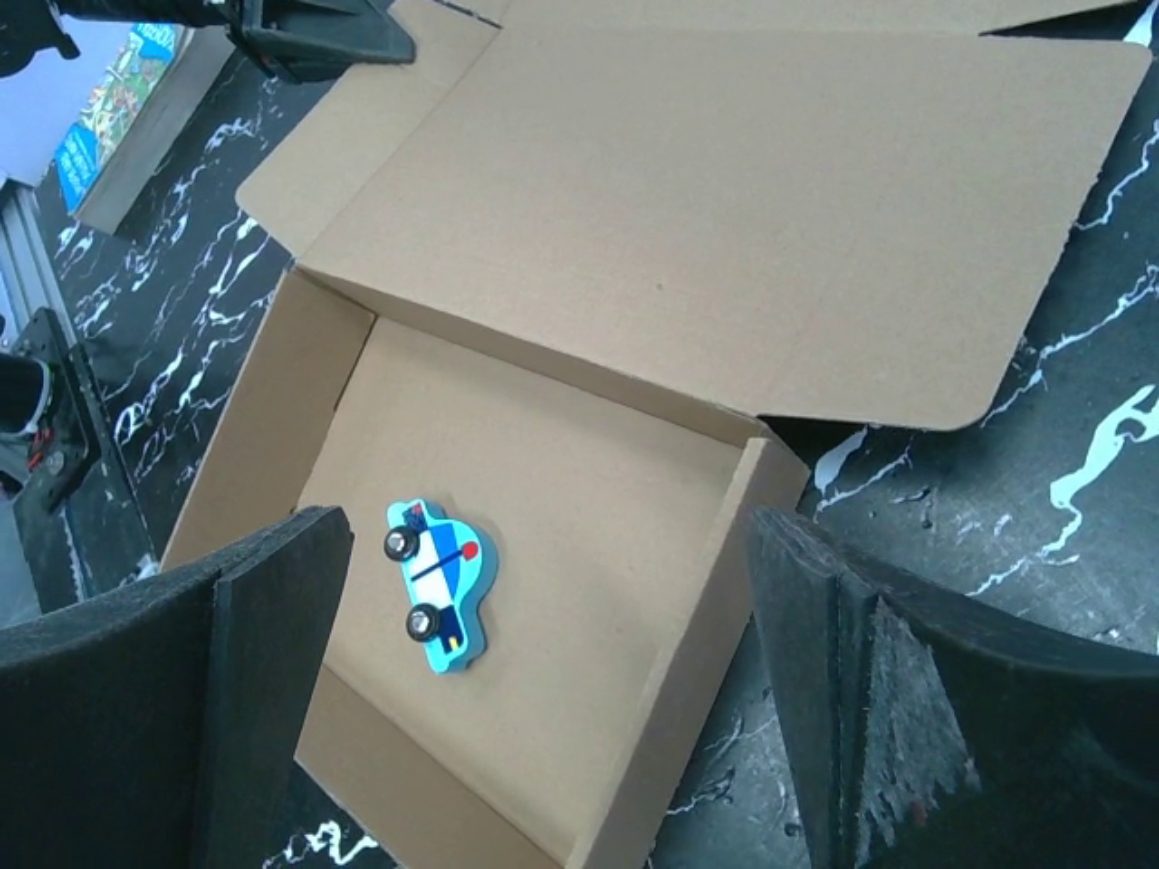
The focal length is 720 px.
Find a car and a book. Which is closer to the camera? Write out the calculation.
Car: at (437, 583), depth: about 31.3 cm
Book: at (125, 76), depth: about 58.5 cm
Depths: 31.3 < 58.5
Closer to the camera: car
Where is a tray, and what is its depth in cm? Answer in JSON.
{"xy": [598, 600], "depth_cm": 29.4}
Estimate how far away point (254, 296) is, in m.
0.468
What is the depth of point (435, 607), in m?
0.308
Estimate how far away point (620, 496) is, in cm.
30.0
